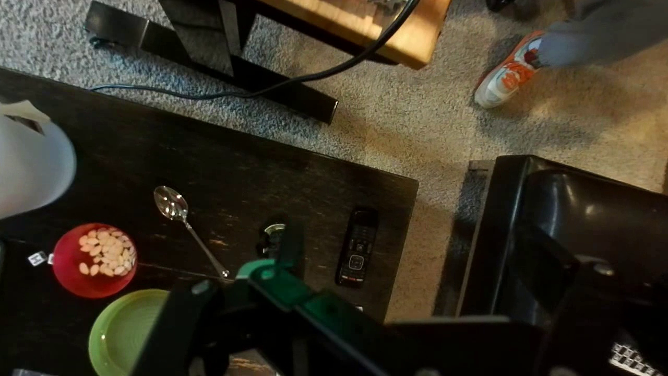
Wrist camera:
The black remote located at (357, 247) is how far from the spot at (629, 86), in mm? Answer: approx 1257 mm
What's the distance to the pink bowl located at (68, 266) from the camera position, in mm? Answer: The pink bowl located at (68, 266) sits about 626 mm away.
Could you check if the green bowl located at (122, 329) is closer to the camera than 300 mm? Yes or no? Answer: no
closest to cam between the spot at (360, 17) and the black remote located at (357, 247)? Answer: Closer: the spot at (360, 17)
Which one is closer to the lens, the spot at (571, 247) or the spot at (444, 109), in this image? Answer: The spot at (571, 247) is closest.
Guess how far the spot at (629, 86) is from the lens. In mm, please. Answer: Maybe 1342 mm.
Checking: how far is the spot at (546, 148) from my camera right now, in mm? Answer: Looks like 1281 mm.
